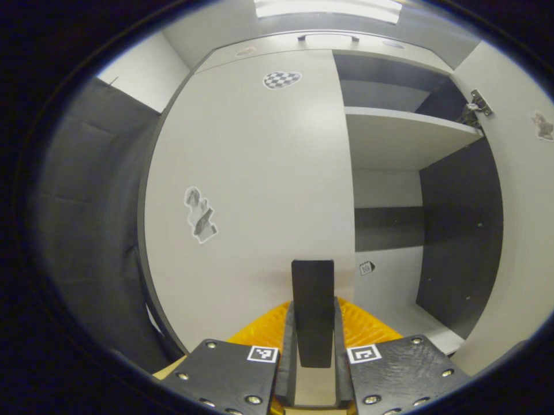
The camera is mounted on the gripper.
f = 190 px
### Which of these is closer to the viewer: the pale shelf at pixel [405, 133] or the dark handle at pixel [313, 311]?
the dark handle

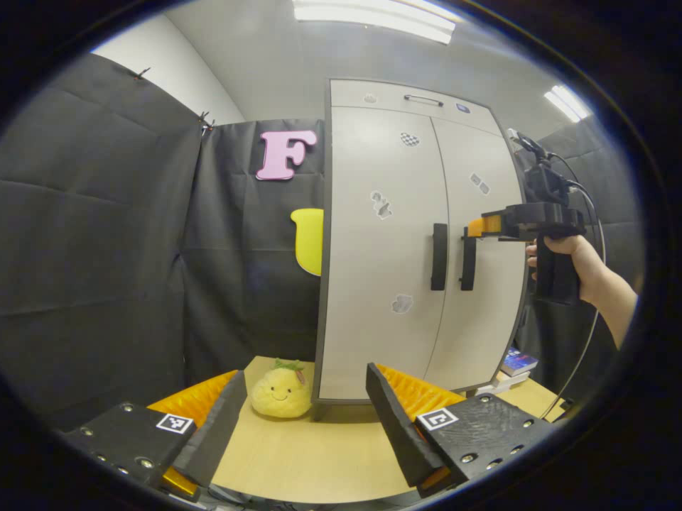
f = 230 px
### Which of these is closer to the viewer: pixel [271, 164] or the pale grey shoe cabinet at pixel [417, 234]?
the pale grey shoe cabinet at pixel [417, 234]

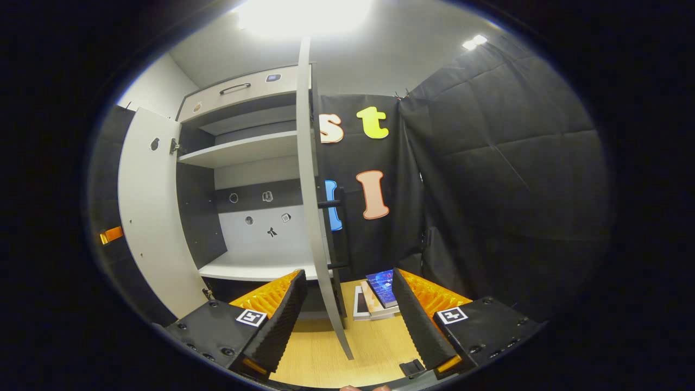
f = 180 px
### Which of these is closer to the viewer: pixel [328, 71] or pixel [302, 230]?
pixel [302, 230]

